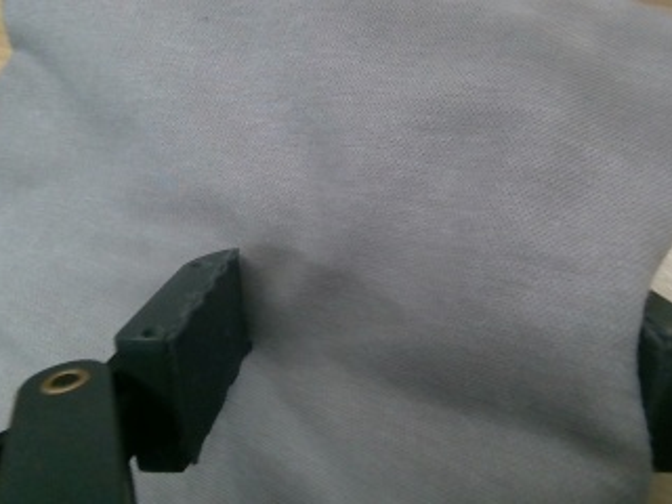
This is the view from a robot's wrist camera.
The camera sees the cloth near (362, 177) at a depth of 3 inches.
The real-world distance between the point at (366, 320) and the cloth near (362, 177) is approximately 1 inch.
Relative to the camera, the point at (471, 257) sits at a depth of 3 inches.
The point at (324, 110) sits 4 inches from the camera.
